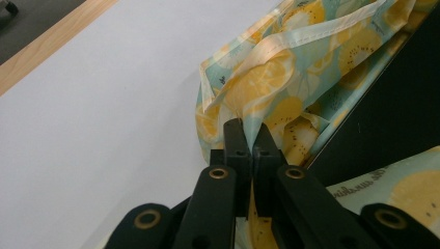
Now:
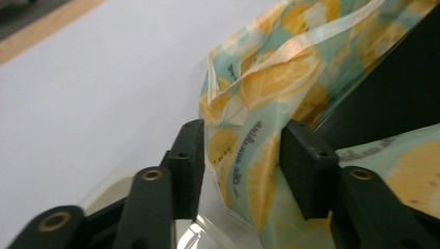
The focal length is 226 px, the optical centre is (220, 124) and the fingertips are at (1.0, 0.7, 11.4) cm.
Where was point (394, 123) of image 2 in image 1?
[385, 159]
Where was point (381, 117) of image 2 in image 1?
[371, 153]
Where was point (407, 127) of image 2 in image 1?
[393, 159]
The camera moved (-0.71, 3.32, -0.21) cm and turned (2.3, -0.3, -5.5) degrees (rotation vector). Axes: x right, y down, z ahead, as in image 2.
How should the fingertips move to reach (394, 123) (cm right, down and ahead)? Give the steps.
Same point in image 1: (385, 159)
Lens distortion: small
With the camera's turn undone = (385, 159) rotated by (-2.3, 0.3, 5.5) degrees = (384, 184)
Parallax in y = 184 - 123 = 61 px
Pixels from centre = 184 - 124 = 60 px
Depth = (focal length * move down - pixels from centre * move ahead) / parallax = (226 * 3.32 - 60 * (-0.21)) / 61 = (750.32 - (-12.6)) / 61 = 762.92 / 61 = 12.5 cm
Right of the camera: about 9.8 cm
Down from the camera: about 0.0 cm
From the fingertips = (right, down, depth) - fingertips = (9.8, 0.0, 12.5) - (1.0, 0.7, 11.4) = (8.8, -0.7, 1.1) cm
Between the fingers? no
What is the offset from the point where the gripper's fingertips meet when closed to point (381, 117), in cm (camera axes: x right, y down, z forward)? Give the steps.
Same point in image 1: (371, 153)
Lens distortion: small
With the camera's turn undone = (371, 153) rotated by (-2.3, 0.3, 5.5) degrees = (370, 177)
Parallax in y = 177 - 117 = 60 px
Pixels from centre = 177 - 124 = 53 px
Depth = (focal length * move down - pixels from centre * move ahead) / parallax = (226 * 3.32 - 53 * (-0.21)) / 60 = (750.32 - (-11.13)) / 60 = 761.45 / 60 = 12.7 cm
Right of the camera: about 9.2 cm
Down from the camera: about -0.4 cm
From the fingertips = (right, down, depth) - fingertips = (9.2, -0.4, 12.7) - (1.0, 0.7, 11.4) = (8.2, -1.1, 1.3) cm
Between the fingers? no
